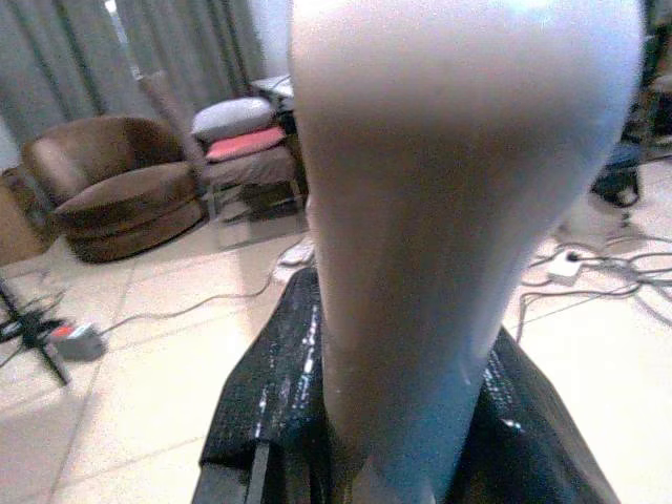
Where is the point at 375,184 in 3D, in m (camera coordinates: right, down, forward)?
(0.004, -0.008, 0.049)

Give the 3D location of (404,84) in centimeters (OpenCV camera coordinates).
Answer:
(0.7, -1.8, 4.6)

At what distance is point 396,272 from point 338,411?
0.020 m

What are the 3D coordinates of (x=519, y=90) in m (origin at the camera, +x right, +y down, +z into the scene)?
(0.020, -0.018, 0.047)

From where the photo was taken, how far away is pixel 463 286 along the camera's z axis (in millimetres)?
52

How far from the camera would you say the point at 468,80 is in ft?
0.152

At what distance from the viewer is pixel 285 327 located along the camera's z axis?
6.9cm

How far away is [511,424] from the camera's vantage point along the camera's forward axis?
0.055 metres

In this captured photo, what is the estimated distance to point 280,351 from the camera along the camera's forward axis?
0.065 metres

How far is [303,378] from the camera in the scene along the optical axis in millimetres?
58

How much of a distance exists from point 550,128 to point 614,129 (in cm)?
1.1

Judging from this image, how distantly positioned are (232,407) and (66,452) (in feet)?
4.182

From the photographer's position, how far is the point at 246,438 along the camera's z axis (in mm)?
54

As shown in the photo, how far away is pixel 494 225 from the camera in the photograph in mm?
50

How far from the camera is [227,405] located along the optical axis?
0.205 ft

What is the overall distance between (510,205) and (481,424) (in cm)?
3.0

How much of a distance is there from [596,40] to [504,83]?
13 mm

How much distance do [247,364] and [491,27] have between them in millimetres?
60
